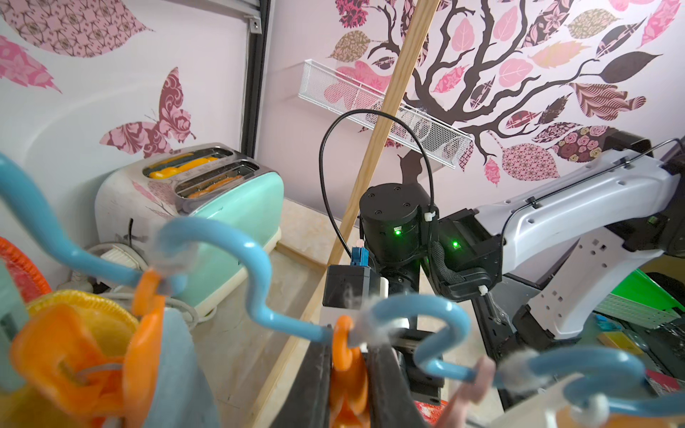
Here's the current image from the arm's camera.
1. how far away is pixel (293, 365) from the camera in this shot
Report lengths in centimetres. Digits only.
38.6
2. Find the depth of pixel (521, 249). Report lengths in centimetres. Digits only.
26.0
3. I want to know how far pixel (207, 39) is from pixel (339, 342). Report lengths in centimetres. Digits only.
60.6
4. From the camera's point of view, is pixel (339, 342) or pixel (158, 152) farther away?
pixel (158, 152)
